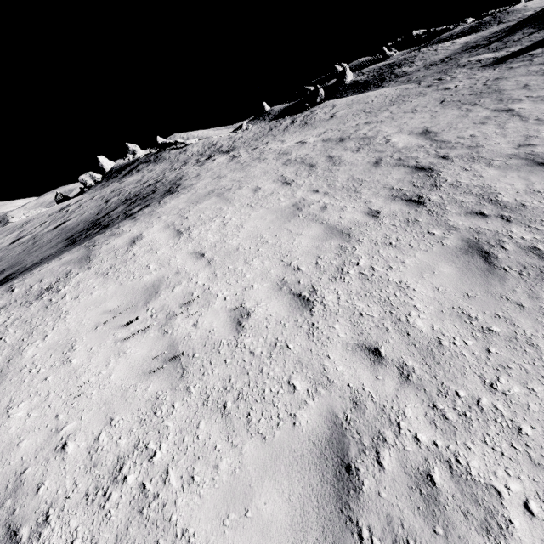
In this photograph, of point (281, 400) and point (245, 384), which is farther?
point (245, 384)

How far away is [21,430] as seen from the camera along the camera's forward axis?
3.34 m

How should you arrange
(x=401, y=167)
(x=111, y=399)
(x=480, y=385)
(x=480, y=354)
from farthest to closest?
(x=401, y=167), (x=111, y=399), (x=480, y=354), (x=480, y=385)

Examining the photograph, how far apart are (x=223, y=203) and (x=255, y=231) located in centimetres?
236

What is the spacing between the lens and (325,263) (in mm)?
5152

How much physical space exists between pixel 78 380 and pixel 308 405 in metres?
3.24

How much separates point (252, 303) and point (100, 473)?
2820mm

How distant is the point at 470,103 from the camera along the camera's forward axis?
12750mm

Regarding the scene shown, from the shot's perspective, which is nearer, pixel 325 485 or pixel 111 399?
pixel 325 485

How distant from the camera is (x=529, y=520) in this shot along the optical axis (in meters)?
2.19

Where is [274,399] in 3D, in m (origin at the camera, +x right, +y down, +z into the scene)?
(0.03, 1.53, 3.26)

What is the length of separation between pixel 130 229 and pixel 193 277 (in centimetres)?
355

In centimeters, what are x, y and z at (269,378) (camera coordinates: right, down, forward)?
(-4, 137, 349)

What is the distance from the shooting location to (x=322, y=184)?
863 centimetres

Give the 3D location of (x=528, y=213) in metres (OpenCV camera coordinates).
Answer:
(4.86, -1.10, 5.16)

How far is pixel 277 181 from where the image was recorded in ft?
31.3

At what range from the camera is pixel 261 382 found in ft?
11.4

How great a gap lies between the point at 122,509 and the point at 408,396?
10.3 ft

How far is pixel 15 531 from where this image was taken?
260 cm

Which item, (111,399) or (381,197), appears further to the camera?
(381,197)

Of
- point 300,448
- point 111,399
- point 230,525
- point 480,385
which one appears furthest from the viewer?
point 111,399

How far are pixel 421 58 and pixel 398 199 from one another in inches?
2145

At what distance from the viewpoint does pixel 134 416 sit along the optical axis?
11.0 feet
